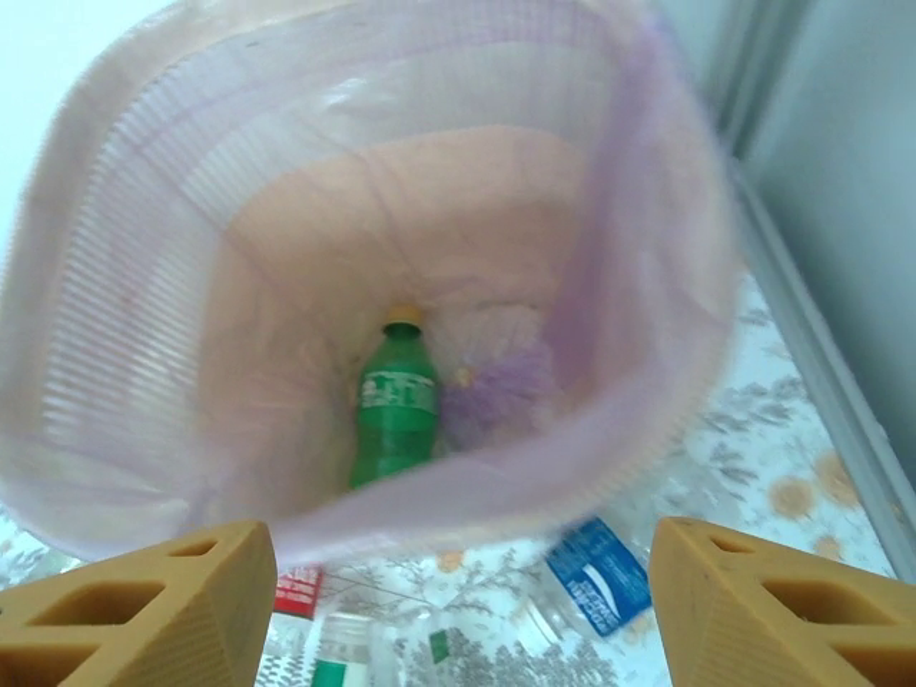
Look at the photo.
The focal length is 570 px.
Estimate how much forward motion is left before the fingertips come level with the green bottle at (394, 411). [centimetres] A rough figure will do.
~28 centimetres
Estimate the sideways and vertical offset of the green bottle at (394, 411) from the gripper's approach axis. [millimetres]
left: 48 millimetres, then down: 153 millimetres
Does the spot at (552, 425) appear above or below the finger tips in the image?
above
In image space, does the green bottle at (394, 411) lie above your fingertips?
yes
